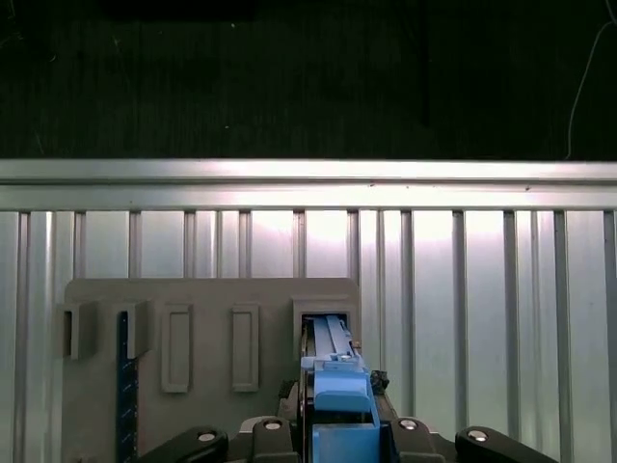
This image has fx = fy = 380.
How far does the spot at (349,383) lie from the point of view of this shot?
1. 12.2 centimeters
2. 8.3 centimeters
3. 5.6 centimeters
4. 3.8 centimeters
1
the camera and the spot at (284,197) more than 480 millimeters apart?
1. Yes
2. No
2
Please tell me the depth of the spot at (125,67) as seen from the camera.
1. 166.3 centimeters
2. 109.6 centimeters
2
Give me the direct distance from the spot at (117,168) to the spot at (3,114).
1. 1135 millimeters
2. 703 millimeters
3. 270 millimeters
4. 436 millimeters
1
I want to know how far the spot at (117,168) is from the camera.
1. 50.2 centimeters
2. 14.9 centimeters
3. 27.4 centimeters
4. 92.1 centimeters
3
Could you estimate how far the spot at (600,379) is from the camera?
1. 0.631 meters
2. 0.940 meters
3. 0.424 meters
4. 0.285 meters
4
